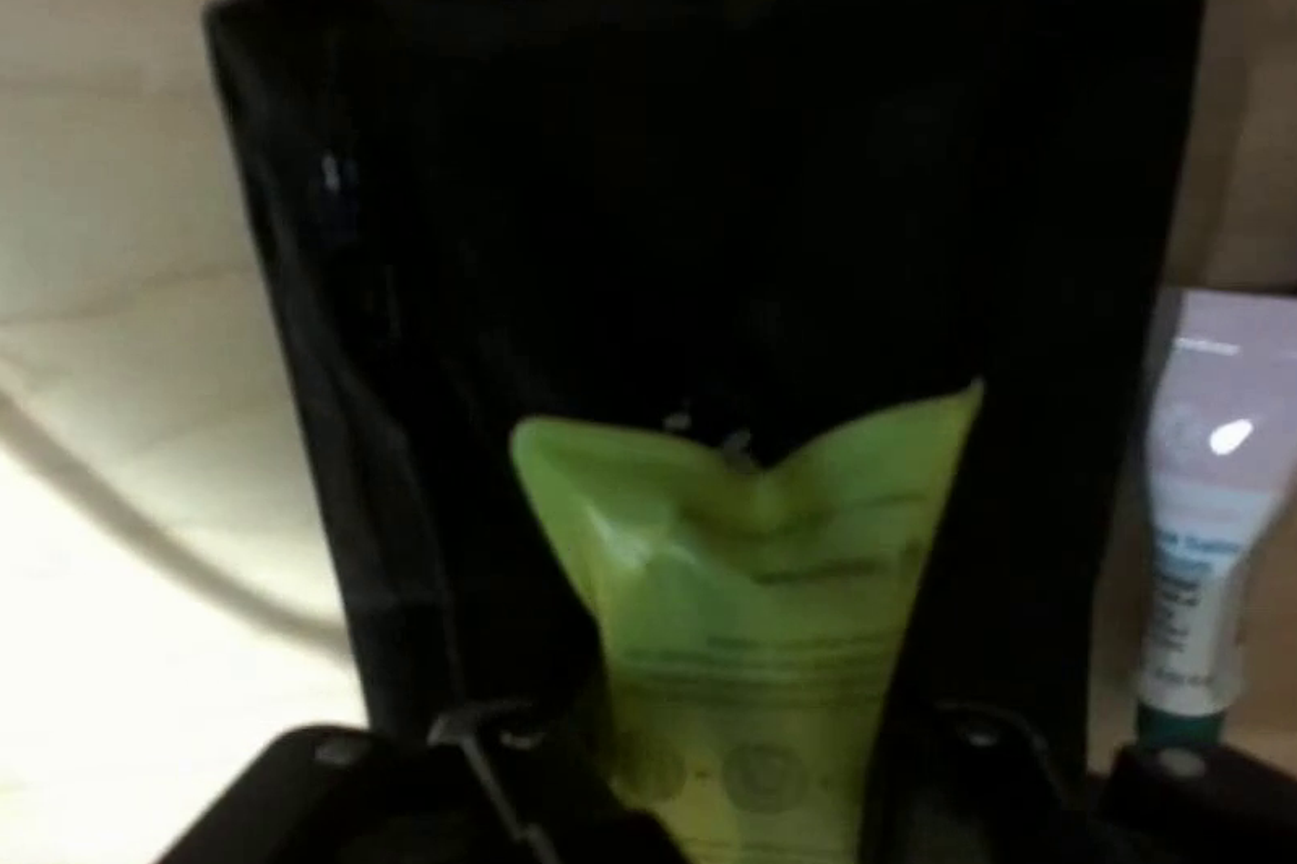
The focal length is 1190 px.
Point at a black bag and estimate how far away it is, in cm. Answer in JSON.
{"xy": [710, 208], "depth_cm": 13.8}
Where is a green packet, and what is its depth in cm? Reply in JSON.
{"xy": [745, 569], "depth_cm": 13.8}
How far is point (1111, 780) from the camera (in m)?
0.13
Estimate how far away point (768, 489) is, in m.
0.14
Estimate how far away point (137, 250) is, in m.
0.14
